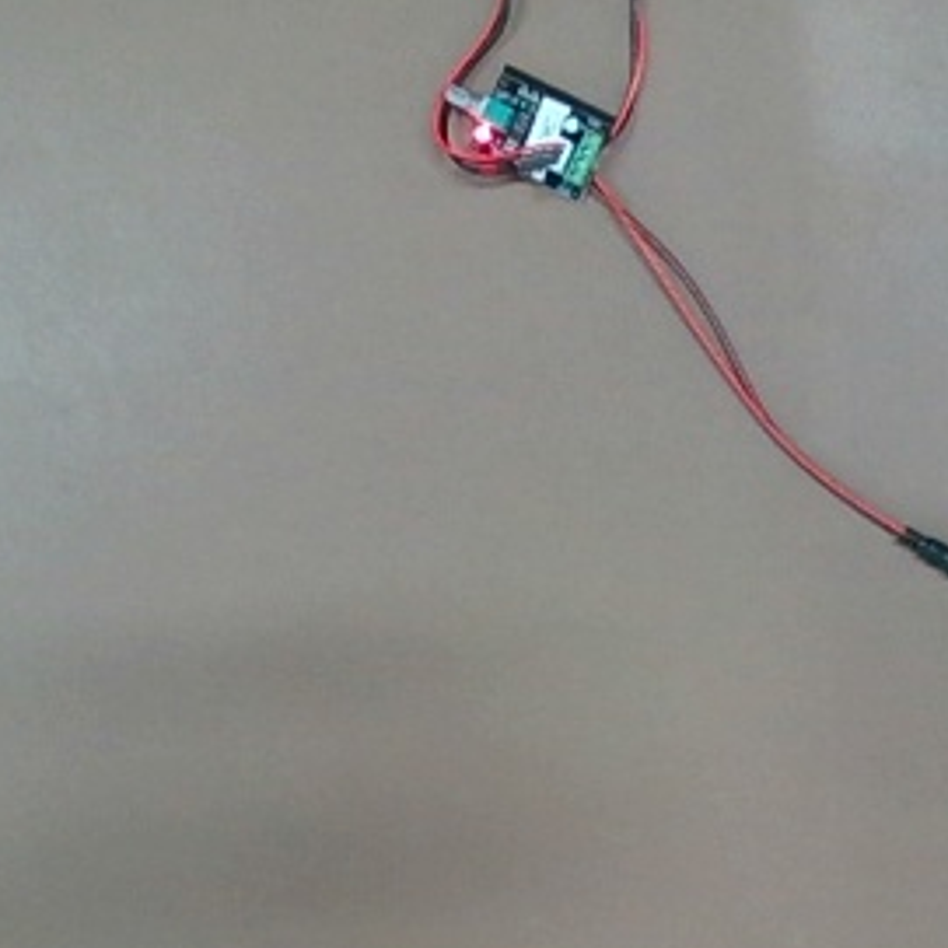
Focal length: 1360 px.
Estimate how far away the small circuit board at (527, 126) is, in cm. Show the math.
Physical size ≈ 4.9 cm
Edge pixels: (483, 104), (596, 160)
Apparent size = √((596 − 483)² + (160 − 104)²) = 126 px
Distance = focal length × physical size / apparent size = 1360 × 4.9 / 126 = 52.9 cm
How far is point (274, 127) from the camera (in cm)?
54.8
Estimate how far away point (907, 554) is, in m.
0.555
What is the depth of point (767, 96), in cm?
52.8
